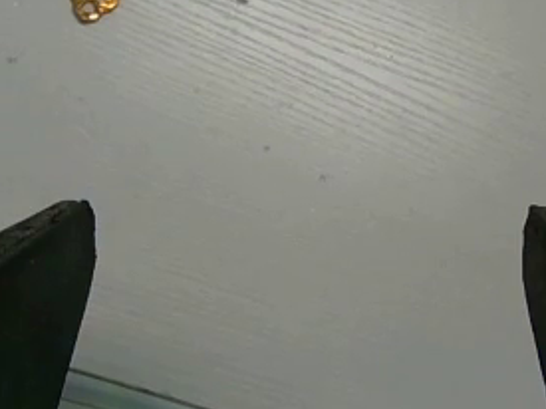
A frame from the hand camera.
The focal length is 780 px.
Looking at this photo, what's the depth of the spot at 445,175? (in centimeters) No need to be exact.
43 cm
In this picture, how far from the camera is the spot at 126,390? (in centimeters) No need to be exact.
41 cm
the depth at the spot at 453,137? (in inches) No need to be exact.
17 in
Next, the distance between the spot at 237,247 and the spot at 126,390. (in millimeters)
91 mm
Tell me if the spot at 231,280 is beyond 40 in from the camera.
no
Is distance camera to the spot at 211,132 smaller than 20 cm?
no
